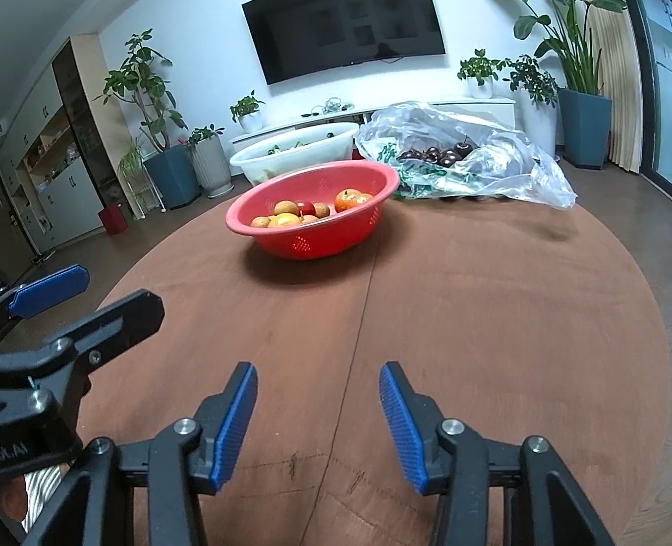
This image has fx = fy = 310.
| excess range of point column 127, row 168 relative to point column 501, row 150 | 76.1 inches. |
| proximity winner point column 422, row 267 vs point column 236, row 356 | Point column 236, row 356. |
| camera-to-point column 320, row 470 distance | 5.3 inches. |
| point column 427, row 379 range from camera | 6.6 inches. |
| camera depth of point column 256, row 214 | 14.3 inches. |
